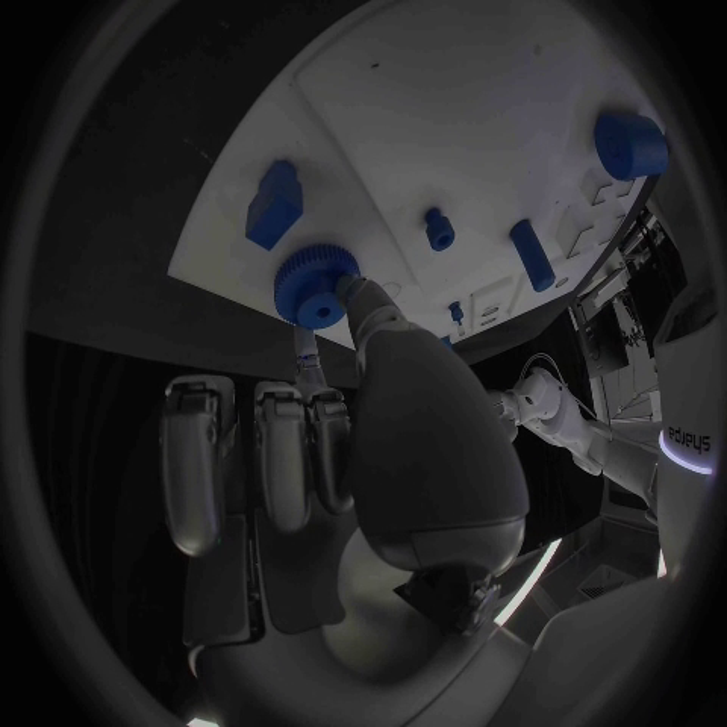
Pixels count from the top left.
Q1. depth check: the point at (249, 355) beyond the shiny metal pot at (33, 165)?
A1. not found

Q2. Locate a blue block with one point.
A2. (274, 205)

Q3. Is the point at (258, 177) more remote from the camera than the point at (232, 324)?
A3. no

